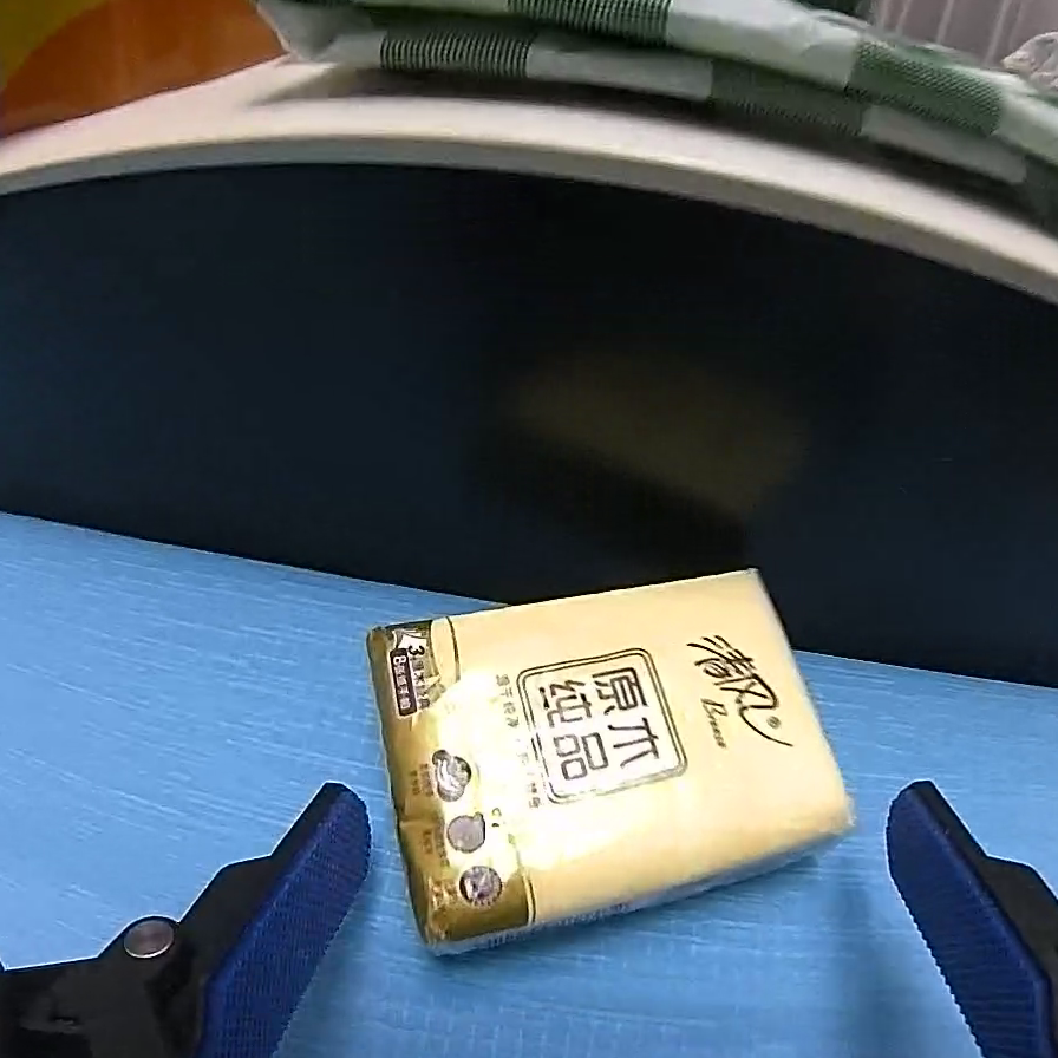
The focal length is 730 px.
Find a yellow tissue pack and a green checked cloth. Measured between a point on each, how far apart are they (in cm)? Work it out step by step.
Yellow tissue pack: at (607, 752), depth: about 11.0 cm
Green checked cloth: at (483, 12), depth: about 9.0 cm
Gap across the image: about 12.2 cm
Depth gap = 11.0 - 9.0 = 2.0 cm
Straight-line distance = sqrt(gap across the image^2 + depth gap^2) = sqrt(12.2^2 + 2.0^2) = 12.4 cm
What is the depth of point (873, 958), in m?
0.118
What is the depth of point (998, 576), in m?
0.141
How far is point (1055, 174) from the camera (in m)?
0.095
